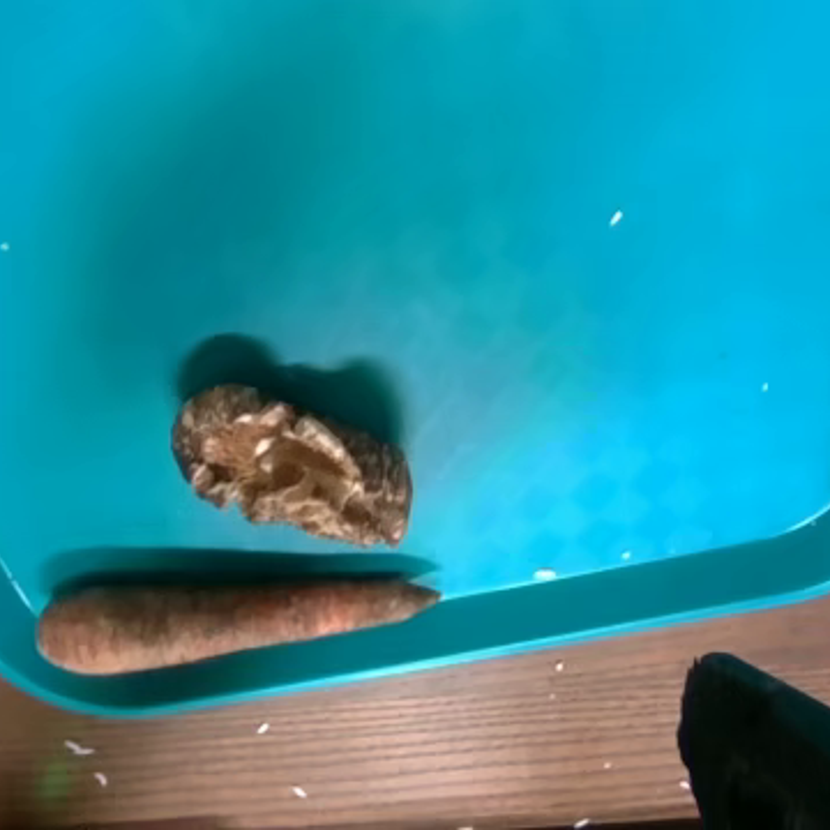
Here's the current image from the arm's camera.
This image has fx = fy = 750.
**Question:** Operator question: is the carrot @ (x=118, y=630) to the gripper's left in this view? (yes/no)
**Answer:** yes

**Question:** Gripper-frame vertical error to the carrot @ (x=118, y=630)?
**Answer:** down: 8.7 cm

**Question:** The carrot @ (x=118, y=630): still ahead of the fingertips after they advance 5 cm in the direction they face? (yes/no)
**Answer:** yes

